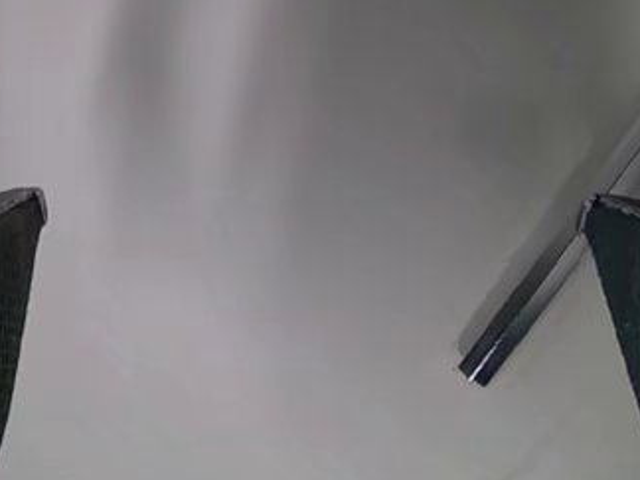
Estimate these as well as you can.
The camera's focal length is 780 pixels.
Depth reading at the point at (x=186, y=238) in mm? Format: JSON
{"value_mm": 146}

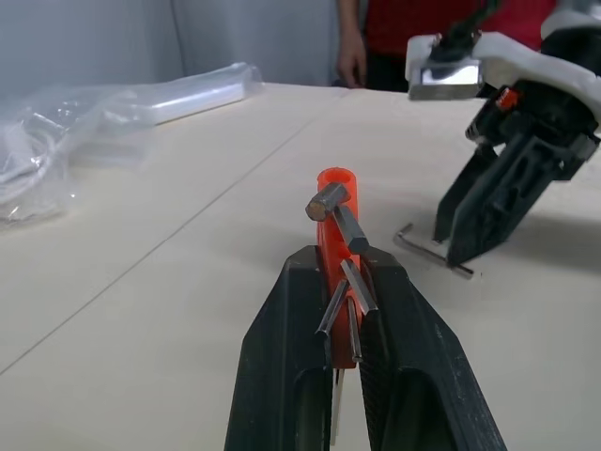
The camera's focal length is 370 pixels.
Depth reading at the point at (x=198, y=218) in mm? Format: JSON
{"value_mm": 342}

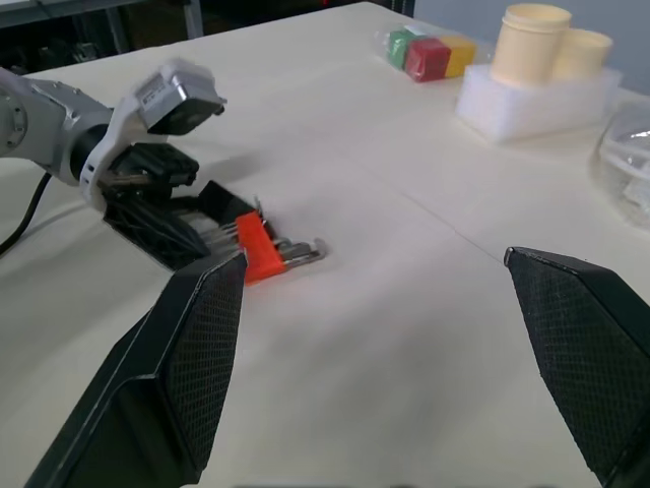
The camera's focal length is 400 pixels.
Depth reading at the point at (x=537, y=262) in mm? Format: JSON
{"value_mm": 88}

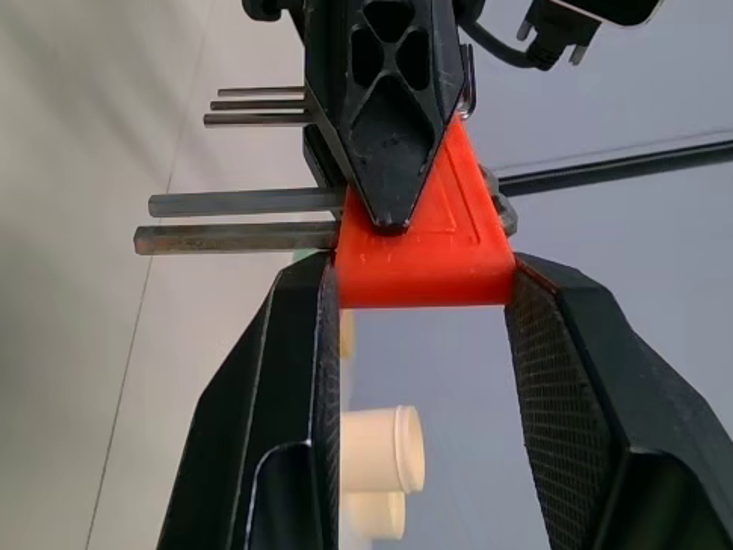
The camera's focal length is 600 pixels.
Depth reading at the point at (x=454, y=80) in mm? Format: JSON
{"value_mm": 102}

